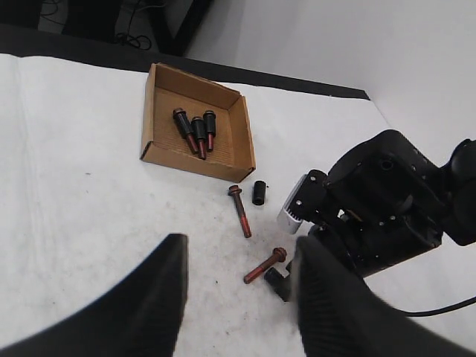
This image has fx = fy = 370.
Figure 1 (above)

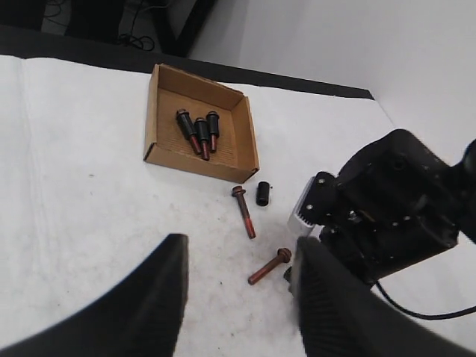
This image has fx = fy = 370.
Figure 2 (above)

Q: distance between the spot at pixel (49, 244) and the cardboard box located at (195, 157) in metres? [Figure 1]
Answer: Just about 0.193 m.
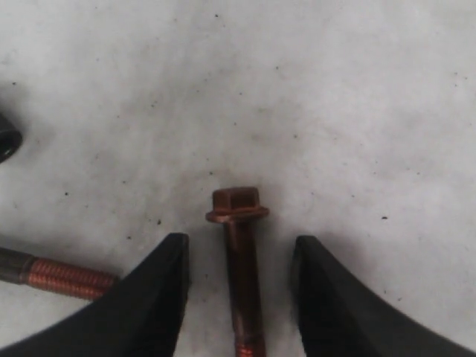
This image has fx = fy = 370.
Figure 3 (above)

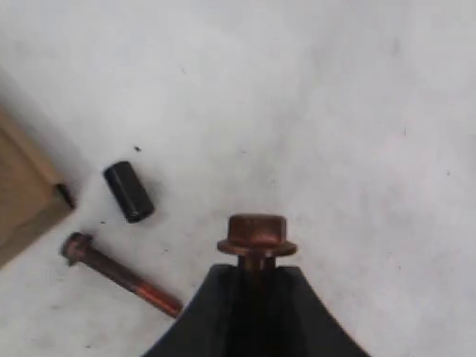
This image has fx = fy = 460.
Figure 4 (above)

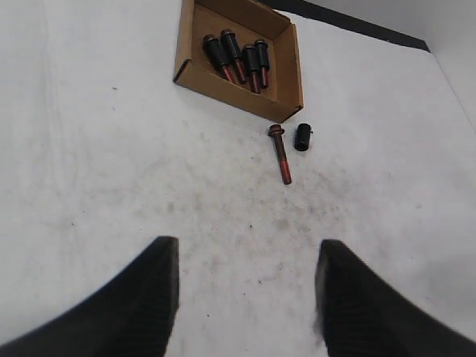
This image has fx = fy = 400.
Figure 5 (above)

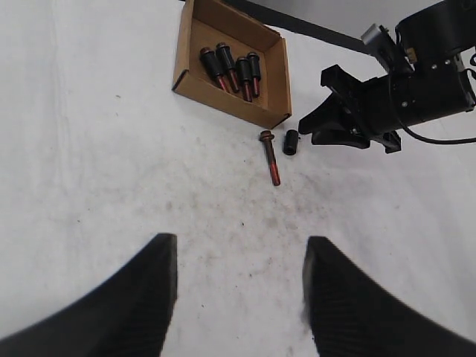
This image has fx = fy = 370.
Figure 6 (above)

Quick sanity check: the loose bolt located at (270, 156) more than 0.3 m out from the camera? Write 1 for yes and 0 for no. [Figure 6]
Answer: 1
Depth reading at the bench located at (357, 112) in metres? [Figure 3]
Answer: The depth is 0.125 m.
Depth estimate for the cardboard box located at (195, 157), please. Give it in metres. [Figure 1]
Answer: The camera is 0.478 m from the cardboard box located at (195, 157).
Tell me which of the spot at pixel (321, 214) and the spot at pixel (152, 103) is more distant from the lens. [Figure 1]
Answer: It's the spot at pixel (152, 103).
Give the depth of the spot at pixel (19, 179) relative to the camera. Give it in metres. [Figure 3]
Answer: Its depth is about 0.125 m.
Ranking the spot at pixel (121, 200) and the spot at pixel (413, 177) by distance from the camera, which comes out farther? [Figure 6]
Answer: The spot at pixel (413, 177).
